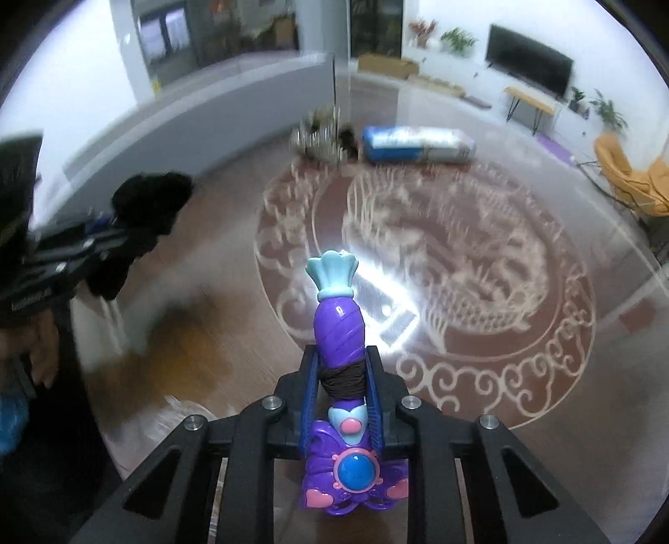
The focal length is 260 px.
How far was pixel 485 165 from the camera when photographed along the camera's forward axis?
271 mm

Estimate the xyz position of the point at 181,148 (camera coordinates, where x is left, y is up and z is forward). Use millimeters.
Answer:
(196, 174, 242)

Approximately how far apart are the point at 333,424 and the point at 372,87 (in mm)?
615

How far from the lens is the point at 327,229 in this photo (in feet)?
0.702

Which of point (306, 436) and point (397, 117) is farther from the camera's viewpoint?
point (397, 117)

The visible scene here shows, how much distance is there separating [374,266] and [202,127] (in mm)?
278

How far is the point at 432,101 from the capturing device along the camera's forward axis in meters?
0.400

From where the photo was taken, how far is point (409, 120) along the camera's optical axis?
0.336 meters

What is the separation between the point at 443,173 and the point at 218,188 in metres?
0.256

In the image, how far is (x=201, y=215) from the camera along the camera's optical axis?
234 millimetres

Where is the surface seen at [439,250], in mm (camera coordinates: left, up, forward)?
(-83, 31, 200)

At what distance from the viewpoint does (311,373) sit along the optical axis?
0.326 ft

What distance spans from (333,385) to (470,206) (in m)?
0.223

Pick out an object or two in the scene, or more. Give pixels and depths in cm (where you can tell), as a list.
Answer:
- wand (341,360): 10.1 cm
- table (565,402)

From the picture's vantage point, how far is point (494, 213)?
0.733 feet

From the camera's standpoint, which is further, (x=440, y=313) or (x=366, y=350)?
(x=440, y=313)

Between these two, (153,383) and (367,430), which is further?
(153,383)

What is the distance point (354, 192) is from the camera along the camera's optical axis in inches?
9.37
